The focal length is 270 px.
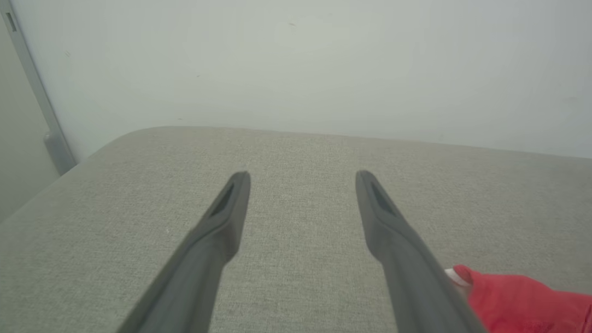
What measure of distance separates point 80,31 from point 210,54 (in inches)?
11.83

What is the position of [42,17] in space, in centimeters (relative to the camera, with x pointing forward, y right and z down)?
(59.2, -56.4, -33.2)

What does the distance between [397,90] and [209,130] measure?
0.404 metres

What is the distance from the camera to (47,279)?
0.762ft

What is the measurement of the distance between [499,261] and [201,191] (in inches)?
12.73

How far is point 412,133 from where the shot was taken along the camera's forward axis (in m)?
0.632

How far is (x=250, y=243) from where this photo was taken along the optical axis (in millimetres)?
262

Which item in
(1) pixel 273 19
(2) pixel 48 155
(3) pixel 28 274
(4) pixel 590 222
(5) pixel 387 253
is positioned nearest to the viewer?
(5) pixel 387 253

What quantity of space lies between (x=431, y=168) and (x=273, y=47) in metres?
0.399

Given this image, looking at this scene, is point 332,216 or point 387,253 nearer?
point 387,253

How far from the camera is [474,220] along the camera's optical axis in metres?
0.287

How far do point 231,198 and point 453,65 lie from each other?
614 millimetres

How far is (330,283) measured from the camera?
0.750ft

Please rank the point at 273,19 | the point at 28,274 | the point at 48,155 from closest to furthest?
the point at 28,274
the point at 273,19
the point at 48,155

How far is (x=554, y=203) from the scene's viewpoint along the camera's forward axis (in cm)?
31.4

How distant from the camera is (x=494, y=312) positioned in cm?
17.9

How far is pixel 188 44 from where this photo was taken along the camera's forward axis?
585 mm

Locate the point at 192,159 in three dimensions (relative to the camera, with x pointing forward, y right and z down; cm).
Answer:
(38.9, -14.6, -1.1)

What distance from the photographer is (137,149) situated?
425 millimetres

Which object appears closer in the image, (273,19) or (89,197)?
(89,197)

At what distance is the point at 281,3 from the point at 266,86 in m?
0.171

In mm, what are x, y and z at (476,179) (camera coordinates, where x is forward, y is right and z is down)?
(356, 248, 18)

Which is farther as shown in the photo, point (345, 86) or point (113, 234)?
point (345, 86)
